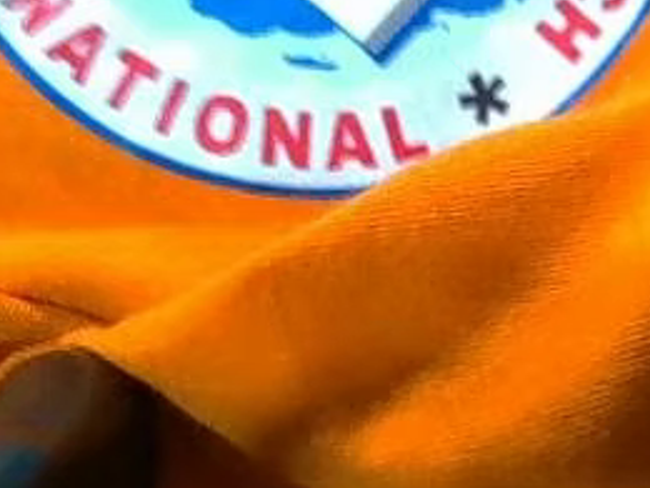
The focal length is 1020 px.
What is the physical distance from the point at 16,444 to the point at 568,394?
0.143ft

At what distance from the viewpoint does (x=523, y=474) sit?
0.085 m

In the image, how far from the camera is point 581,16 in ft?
0.313

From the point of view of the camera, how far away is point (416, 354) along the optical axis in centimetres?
8.8

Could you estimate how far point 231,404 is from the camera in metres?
0.089

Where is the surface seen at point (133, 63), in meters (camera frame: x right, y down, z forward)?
(-0.018, -0.017, 0.099)

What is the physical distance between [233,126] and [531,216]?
0.030 m

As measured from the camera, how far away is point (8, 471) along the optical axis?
7.1 centimetres

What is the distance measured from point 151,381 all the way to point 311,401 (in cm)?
1.4

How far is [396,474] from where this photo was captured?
88 mm

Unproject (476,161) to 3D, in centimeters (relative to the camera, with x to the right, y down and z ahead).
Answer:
(1.3, -0.7, 8.7)

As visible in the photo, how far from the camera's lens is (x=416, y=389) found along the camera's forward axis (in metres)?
0.088

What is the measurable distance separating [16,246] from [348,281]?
3.3 cm

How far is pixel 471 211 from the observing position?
8.6 cm

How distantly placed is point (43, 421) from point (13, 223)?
27mm

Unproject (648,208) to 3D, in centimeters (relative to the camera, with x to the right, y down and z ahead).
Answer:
(2.7, -0.3, 8.5)

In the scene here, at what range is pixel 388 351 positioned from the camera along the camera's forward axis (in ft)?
0.289

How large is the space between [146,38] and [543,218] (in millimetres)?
41
